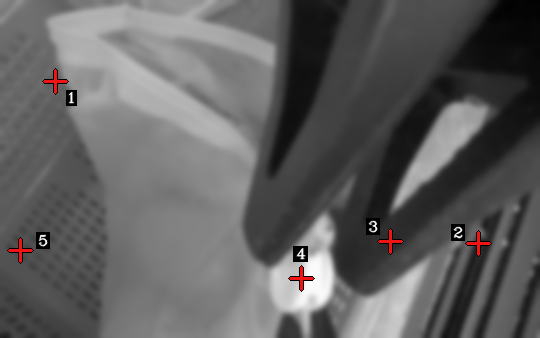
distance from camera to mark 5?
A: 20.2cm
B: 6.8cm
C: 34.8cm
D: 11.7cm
C

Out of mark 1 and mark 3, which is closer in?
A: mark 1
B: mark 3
B

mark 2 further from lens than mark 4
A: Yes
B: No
A

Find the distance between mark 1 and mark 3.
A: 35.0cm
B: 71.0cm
A

